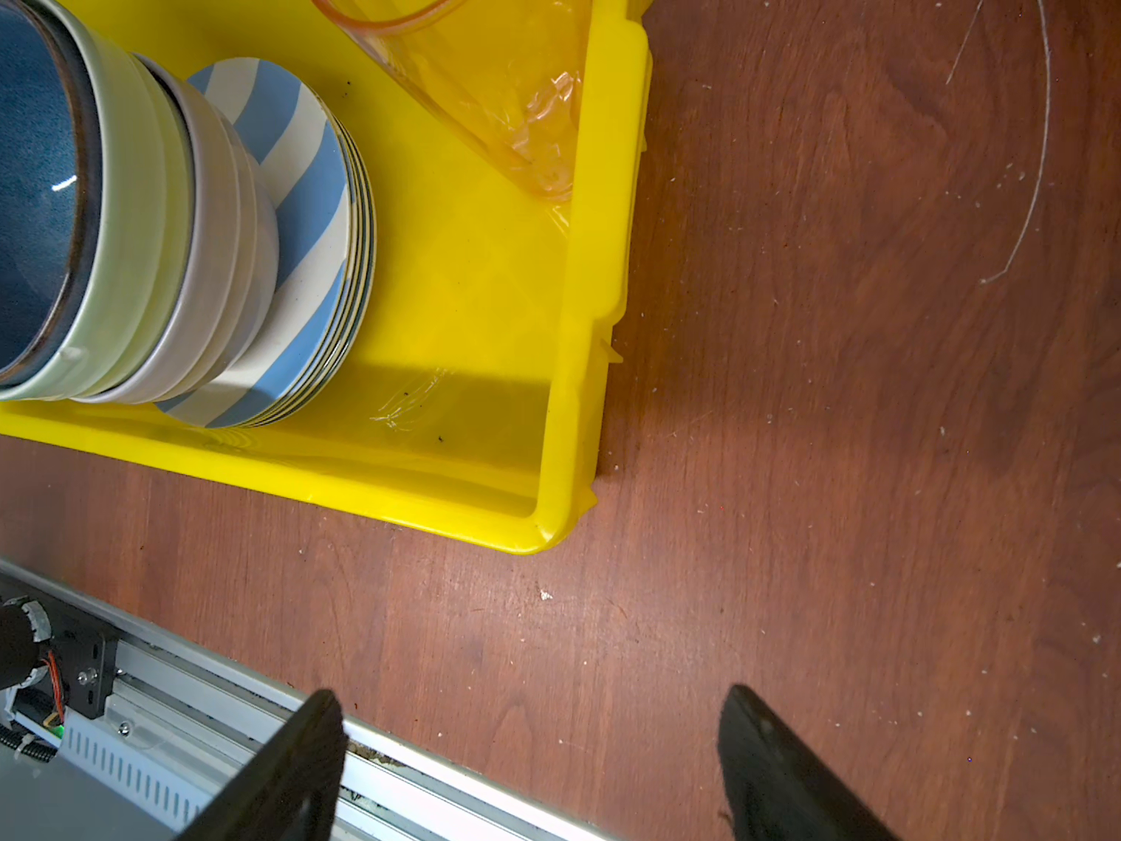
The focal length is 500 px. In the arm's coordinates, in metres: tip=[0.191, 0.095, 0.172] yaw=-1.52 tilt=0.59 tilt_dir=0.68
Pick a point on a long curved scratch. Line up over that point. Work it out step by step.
Long curved scratch: at (1048, 89)
Spot straight below the gripper: (646, 537)
Error right in the image ≈ 0.157 m
Error up in the image ≈ 0.177 m
Image right, in the arm's axes = (cos(yaw), sin(yaw)) = (cos(-1.52), sin(-1.52)) = (0.051, -0.999)
Image up, in the arm's axes = (-sin(yaw), cos(yaw)) = (0.999, 0.051)
Move = error right × image right + error up × image up = 0.157 × (0.051, -0.999) + 0.177 × (0.999, 0.051) = (0.185, -0.148) m
Goal = tip + move = (0.191, 0.095) + (0.185, -0.148) = (0.376, -0.053) m
Length of the move = √(0.185² + (-0.148)²) = 0.237 m
Lined up to begin with (within 0.02 m)? 0.237 ≥ 0.02, so no
